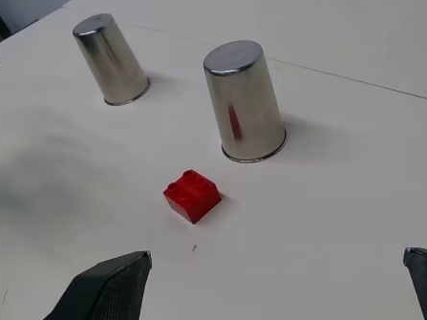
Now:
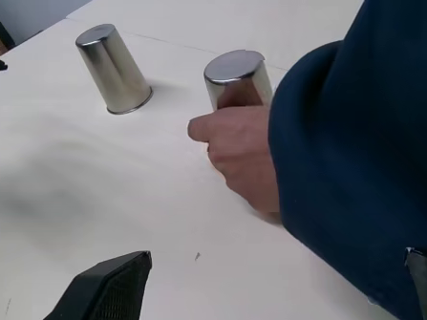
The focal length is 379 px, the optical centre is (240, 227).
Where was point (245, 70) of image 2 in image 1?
[245, 61]
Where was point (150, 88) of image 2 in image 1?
[148, 79]
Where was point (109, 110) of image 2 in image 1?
[106, 101]
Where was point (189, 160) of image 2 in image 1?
[188, 154]
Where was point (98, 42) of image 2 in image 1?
[96, 32]
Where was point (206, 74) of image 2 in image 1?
[206, 65]
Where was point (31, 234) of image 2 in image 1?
[27, 228]
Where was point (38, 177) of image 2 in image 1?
[35, 170]
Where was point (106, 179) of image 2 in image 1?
[104, 172]
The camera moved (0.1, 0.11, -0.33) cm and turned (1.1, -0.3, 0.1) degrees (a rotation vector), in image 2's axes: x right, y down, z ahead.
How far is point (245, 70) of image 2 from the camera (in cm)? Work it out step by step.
In image 1: (245, 61)
Lens distortion: small
Corrected for the turn = (245, 61) rotated by (-1.1, 0.3, -0.1) degrees = (247, 70)
Parallax in x = 247 − 245 = 2 px, too small to triangulate
Depth ≈ 27.2 cm
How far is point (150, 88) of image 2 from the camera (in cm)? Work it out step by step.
In image 1: (148, 79)
Lens distortion: small
Corrected for the turn = (148, 79) rotated by (-1.1, 0.3, -0.1) degrees = (151, 88)
Parallax in x = 151 − 150 = 1 px, too small to triangulate
Depth ≈ 45.0 cm
